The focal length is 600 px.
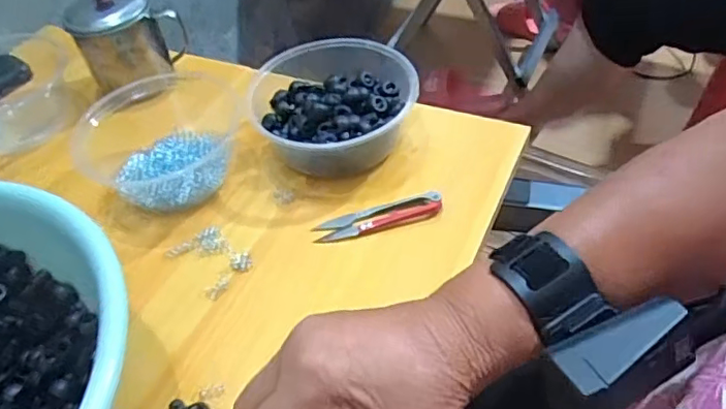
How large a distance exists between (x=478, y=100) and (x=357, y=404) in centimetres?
114.6

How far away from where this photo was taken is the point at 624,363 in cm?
25.3

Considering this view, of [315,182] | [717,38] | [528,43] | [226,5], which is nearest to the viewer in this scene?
[315,182]

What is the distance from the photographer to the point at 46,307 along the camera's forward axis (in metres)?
0.415

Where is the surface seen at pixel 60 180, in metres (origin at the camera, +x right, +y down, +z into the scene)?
(-0.309, -0.025, 0.620)

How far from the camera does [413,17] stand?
5.043ft

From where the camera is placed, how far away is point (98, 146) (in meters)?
0.625

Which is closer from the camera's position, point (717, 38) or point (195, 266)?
point (195, 266)

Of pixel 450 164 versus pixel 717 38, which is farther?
pixel 717 38

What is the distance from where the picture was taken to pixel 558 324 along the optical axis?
280mm

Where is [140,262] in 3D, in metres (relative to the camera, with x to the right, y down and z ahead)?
(-0.175, 0.046, 0.476)

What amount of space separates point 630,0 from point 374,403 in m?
0.822

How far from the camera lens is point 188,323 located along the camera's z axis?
43.0 cm

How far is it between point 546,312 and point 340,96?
0.303m

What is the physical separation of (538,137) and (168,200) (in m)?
0.925

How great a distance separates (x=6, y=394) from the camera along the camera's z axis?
0.379 m

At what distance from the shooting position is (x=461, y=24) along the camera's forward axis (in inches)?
61.54

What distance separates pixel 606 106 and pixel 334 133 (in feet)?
3.002

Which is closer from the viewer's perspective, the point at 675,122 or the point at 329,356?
the point at 329,356

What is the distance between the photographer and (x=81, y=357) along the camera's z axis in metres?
0.380

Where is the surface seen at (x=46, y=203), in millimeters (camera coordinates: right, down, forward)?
(-202, 0, 388)

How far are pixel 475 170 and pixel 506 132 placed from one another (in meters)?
0.053

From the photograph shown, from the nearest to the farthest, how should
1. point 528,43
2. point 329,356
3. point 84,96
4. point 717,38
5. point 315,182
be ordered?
1. point 329,356
2. point 315,182
3. point 84,96
4. point 717,38
5. point 528,43
